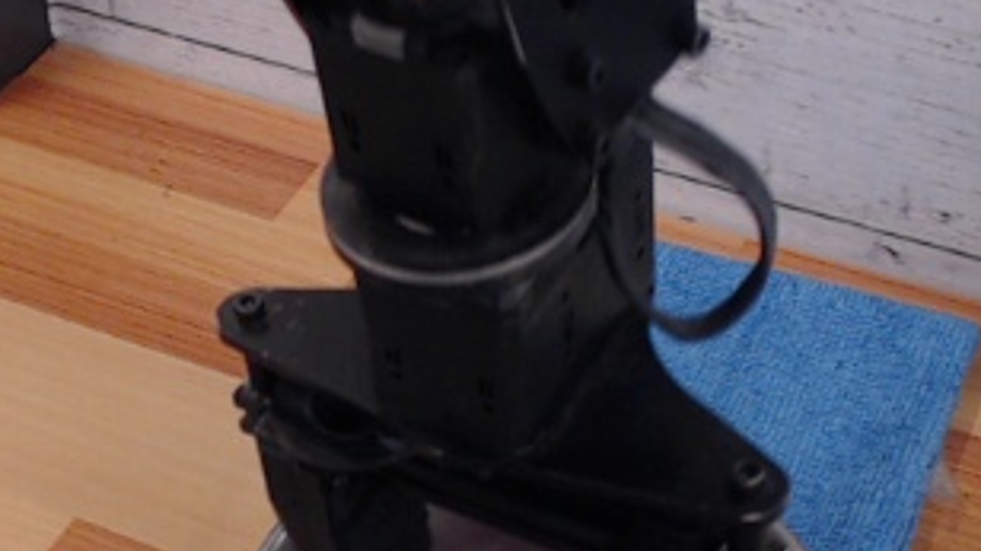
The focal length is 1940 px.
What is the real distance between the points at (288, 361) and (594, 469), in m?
0.057
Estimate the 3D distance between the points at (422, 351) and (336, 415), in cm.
4.5
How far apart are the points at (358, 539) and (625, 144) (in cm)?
9.3
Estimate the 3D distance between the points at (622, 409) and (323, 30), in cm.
8.3
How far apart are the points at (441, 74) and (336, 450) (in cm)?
9.9
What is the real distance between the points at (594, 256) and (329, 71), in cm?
5.6
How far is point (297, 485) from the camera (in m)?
0.335
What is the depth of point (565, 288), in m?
0.289
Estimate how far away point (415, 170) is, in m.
0.264
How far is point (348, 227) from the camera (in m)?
0.274
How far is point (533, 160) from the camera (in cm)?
26.5
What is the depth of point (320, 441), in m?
0.332
